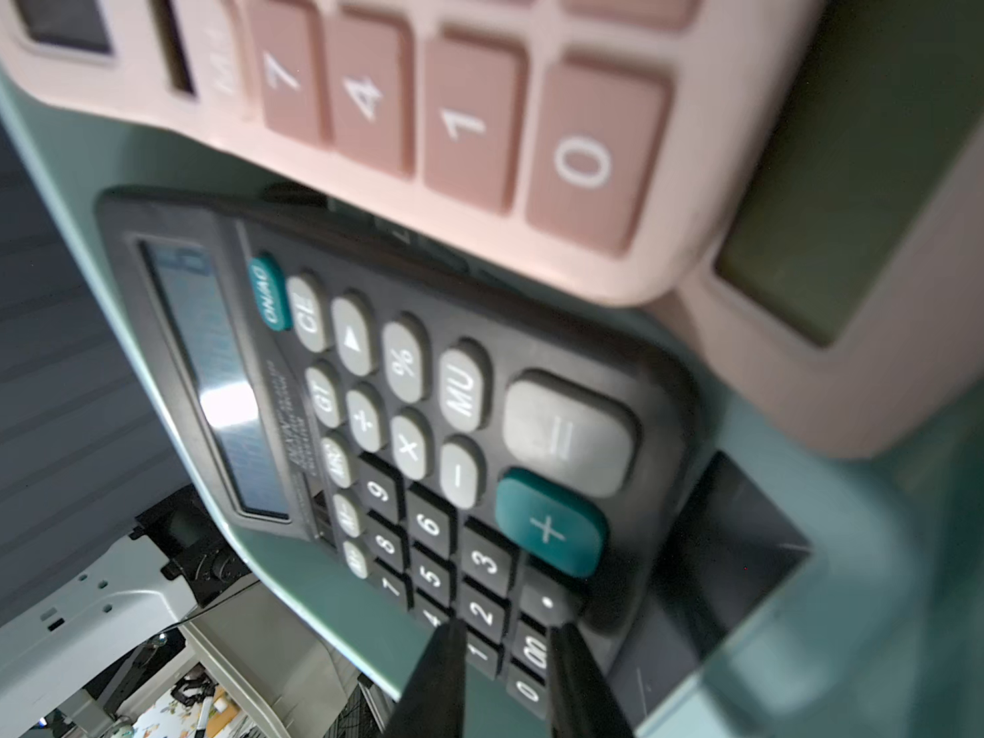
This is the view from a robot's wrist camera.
For the black calculator at (412, 420), what's the left/right correction for the gripper? Give it in millimeters. Reply in plain English. Answer: Maybe 23 millimeters to the left.
Looking at this photo, what's the depth of the black calculator at (412, 420)? Give it in millimeters. Reply in plain English. Answer: Looks like 102 millimeters.
From the camera's perspective on the wrist, up or down to point at the black calculator at (412, 420)? Reply in plain English. Answer: Go up.
